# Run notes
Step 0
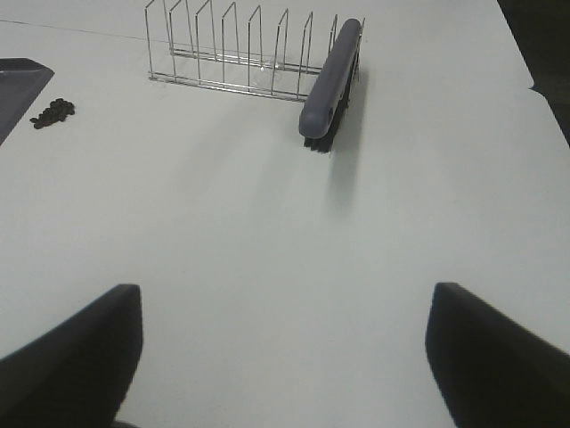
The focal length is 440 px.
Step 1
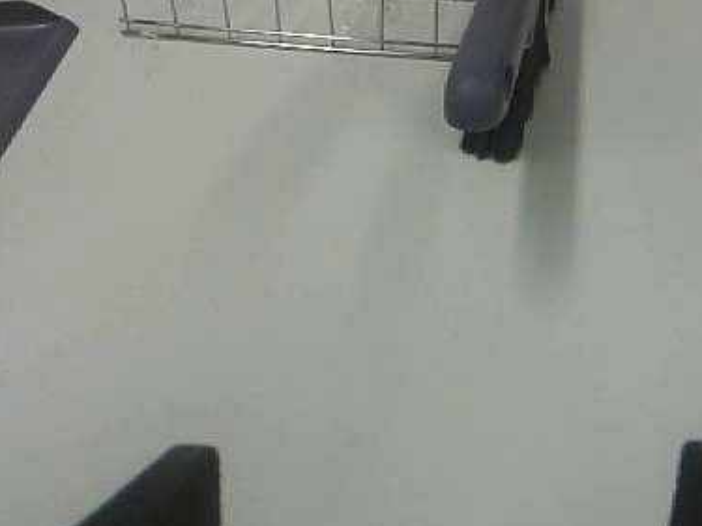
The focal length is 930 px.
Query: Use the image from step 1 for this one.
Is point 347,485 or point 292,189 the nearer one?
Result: point 347,485
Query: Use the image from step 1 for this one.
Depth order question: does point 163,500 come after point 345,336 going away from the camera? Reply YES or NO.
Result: NO
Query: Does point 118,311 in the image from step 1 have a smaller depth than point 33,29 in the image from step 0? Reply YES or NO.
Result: YES
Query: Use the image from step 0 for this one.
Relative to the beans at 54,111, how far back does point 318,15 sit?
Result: 26.0 cm
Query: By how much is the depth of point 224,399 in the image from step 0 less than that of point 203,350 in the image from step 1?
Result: 12.1 cm
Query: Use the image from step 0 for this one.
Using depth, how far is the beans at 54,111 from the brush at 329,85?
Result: 36.9 cm
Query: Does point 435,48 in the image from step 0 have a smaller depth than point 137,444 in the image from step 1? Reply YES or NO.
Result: NO
